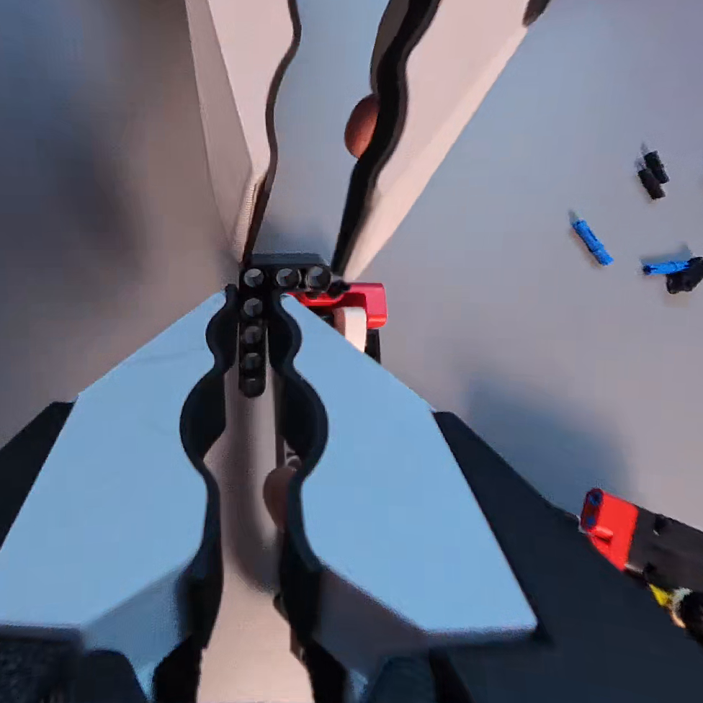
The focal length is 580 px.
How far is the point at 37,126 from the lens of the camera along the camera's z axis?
6.88 inches

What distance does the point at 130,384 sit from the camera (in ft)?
0.312

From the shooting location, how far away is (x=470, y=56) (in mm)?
125

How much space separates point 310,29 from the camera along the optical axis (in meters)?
0.225

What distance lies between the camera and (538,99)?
0.914ft
